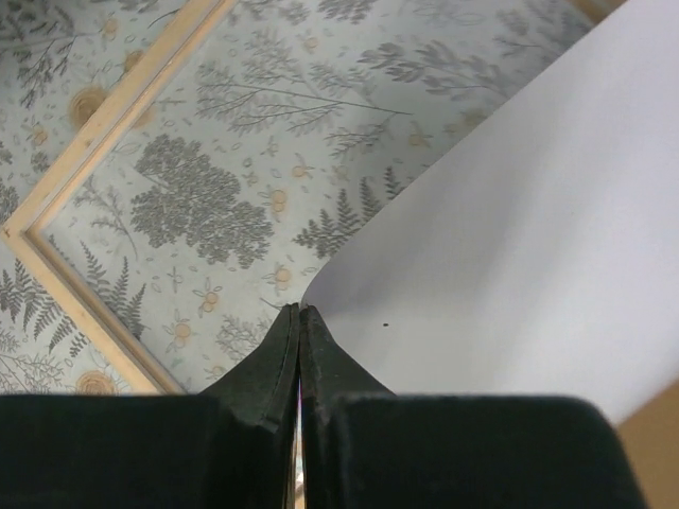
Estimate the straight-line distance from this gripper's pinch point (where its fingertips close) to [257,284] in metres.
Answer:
0.210

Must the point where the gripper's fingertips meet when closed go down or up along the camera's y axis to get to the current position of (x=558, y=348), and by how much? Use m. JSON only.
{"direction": "down", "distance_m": 0.021}

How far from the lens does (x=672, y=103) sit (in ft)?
0.568

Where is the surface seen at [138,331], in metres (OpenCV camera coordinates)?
(-0.166, 0.063, 0.363)

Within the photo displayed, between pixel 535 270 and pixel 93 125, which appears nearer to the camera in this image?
pixel 535 270

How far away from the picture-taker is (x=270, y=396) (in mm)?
76

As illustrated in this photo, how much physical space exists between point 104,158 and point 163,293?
122 mm

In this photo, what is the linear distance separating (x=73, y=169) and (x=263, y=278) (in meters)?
0.177

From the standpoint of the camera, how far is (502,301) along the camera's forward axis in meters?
0.188

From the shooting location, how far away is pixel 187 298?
358 mm

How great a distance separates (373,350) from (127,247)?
0.882 ft

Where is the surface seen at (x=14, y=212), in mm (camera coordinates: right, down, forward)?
(-266, -34, 352)

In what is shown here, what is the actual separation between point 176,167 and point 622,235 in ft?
0.984

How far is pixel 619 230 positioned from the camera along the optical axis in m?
0.191

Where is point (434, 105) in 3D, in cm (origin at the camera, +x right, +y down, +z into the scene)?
(6.7, -10.7, 33.6)

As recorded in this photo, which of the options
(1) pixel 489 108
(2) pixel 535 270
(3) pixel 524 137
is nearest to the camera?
(3) pixel 524 137

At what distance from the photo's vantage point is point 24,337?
0.375 metres

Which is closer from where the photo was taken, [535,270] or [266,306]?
[535,270]

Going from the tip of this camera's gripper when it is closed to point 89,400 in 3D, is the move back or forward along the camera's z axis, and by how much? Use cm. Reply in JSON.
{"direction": "back", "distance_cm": 11.6}

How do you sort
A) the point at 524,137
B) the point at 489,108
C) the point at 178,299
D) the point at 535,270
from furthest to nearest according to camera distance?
the point at 178,299, the point at 489,108, the point at 535,270, the point at 524,137

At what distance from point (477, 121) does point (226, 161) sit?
188mm

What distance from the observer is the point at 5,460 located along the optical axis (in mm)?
29

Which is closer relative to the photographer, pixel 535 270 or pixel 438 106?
pixel 535 270

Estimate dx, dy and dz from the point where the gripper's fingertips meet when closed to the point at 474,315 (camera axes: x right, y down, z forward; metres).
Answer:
(0.066, 0.004, 0.037)

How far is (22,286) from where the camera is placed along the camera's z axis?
0.374 m

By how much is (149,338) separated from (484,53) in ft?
1.094

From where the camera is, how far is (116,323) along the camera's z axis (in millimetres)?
360
